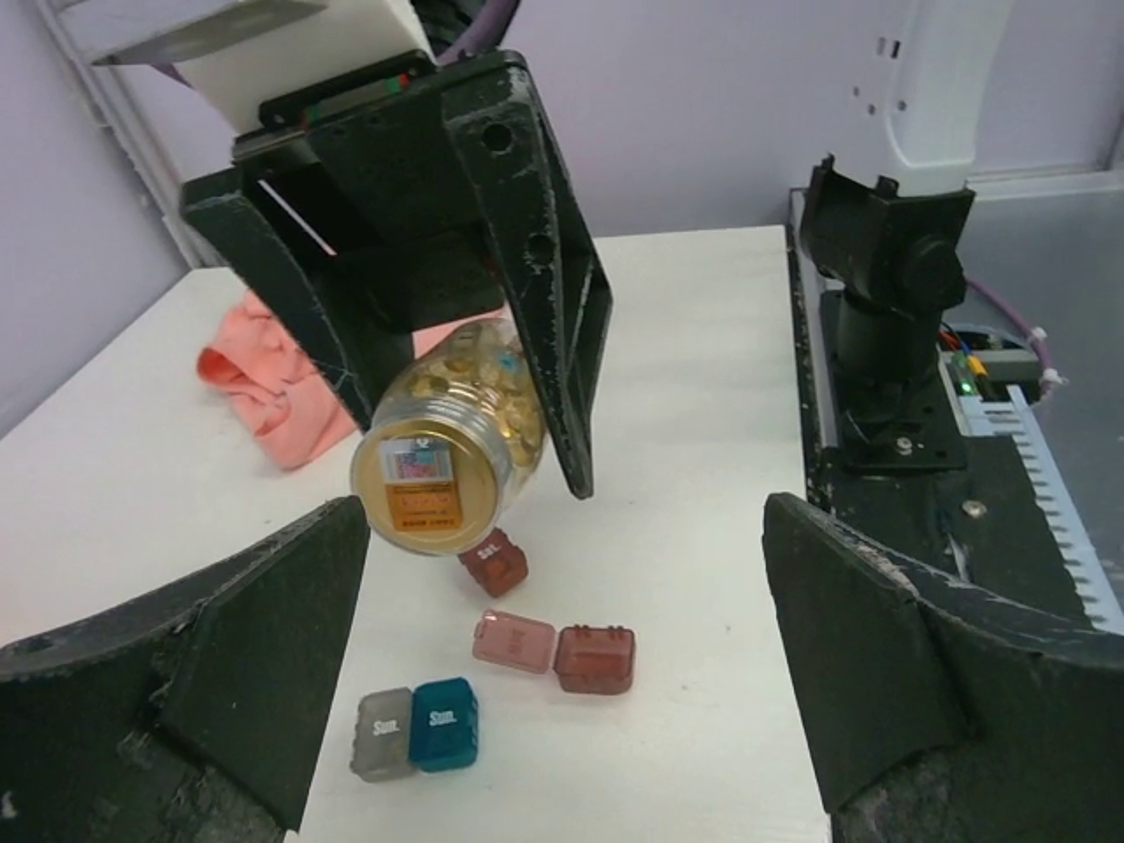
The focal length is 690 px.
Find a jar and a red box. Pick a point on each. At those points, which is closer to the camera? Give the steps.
Jar: at (450, 448), depth: about 16.6 cm
Red box: at (594, 659), depth: about 33.3 cm
Depths: 16.6 < 33.3
Closer to the camera: jar
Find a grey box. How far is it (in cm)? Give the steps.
Location: (380, 754)
Opposite edges: (381, 693), (383, 780)
Size in pixels = sqrt((383 - 381)^2 + (780 - 693)^2) = 87 px
Real size: about 3.9 cm
Depth = focal length * real size / size in pixels = 690 * 3.9 / 87 = 30.9 cm
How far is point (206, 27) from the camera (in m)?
0.150
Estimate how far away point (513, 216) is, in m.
0.182
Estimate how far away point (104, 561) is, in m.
0.478
